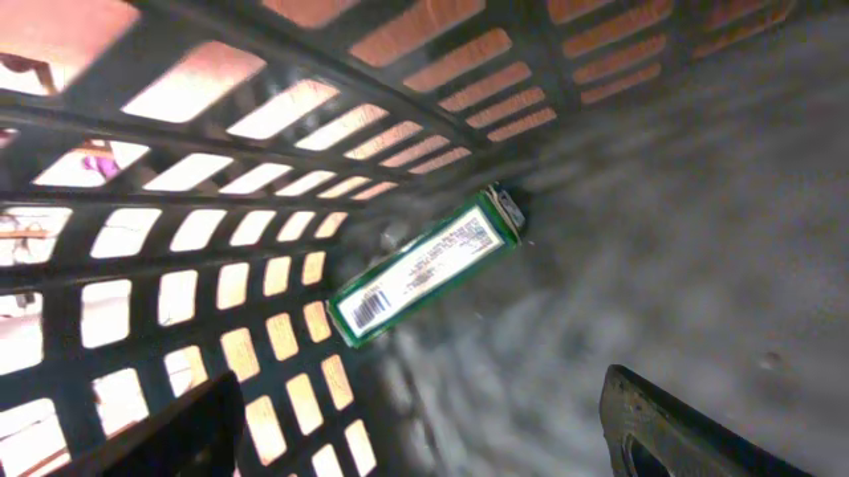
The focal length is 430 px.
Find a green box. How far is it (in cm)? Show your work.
Pixel: (422, 268)
Endpoints: (411, 243), (442, 290)
Size in the image = √((442 - 411)² + (290 - 243)²) = 56 px
Real size ≈ 2.4 cm
Depth = focal length · real size / size in the image = 430 · 2.4 / 56 = 18.4 cm
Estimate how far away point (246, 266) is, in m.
0.175
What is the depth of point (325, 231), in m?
0.205
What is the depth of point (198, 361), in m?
0.161
